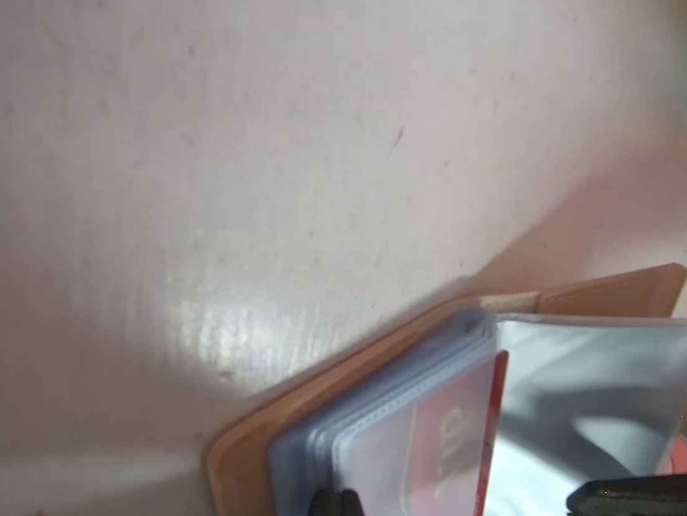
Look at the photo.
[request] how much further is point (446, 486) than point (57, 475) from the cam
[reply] about 6.2 cm
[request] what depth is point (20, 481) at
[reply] about 5.9 cm
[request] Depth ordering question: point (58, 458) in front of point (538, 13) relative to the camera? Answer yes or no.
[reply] yes
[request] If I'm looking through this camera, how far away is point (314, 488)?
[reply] about 8.9 cm
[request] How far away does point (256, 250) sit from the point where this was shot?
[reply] about 7.2 cm
